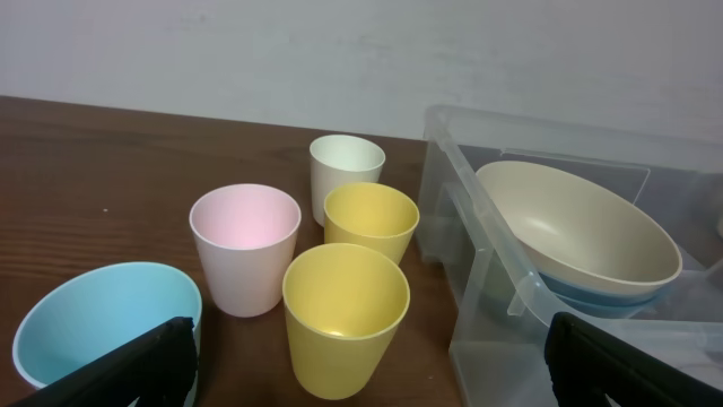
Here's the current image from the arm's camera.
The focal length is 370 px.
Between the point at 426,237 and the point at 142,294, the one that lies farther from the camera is the point at 426,237.
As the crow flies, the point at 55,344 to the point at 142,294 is 43mm.
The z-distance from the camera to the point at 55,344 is 180mm.
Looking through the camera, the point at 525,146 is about 392mm away.
